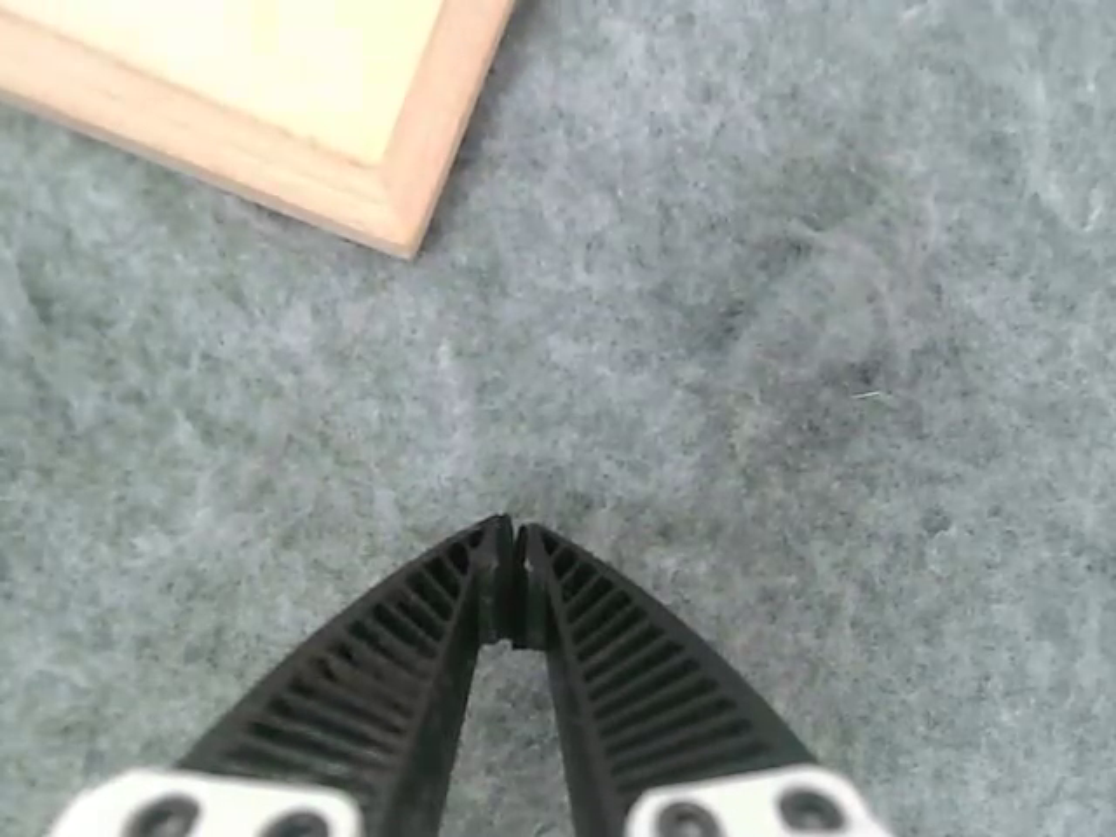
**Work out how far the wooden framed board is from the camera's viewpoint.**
12.3 cm

